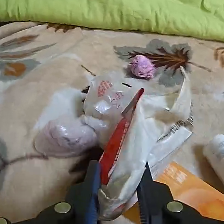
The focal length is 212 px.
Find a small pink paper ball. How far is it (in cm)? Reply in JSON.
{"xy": [141, 66], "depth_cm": 25.9}
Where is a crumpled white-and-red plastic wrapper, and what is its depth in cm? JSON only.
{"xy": [137, 137], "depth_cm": 11.6}
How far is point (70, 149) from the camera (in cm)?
15.1
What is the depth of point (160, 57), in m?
0.323
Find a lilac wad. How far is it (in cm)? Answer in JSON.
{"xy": [65, 139], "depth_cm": 14.4}
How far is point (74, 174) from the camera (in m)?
0.157
